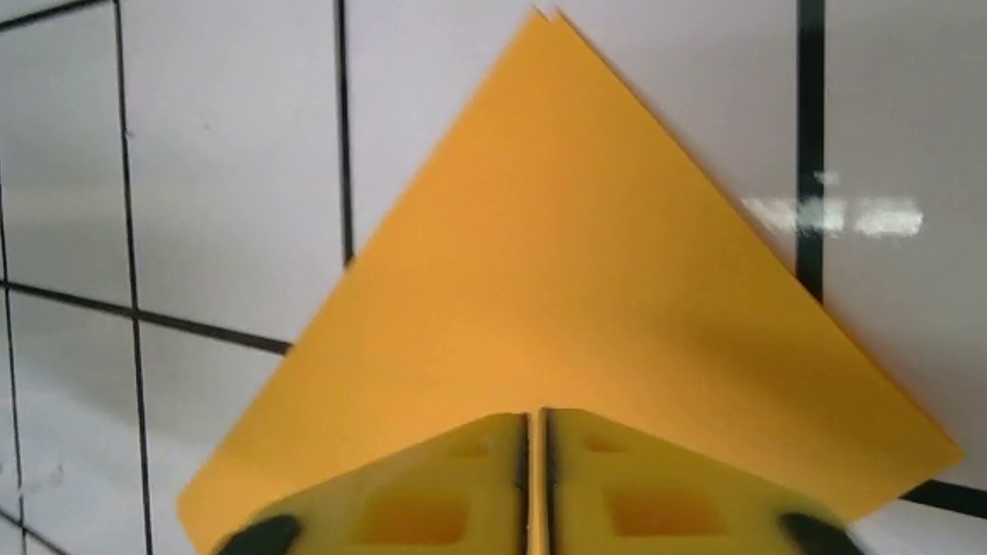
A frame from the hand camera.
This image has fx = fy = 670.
my fingertips and the folded sheet near (x=559, y=276): how far apart? Use centimetres. Round it. Answer in JSON. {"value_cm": 4}
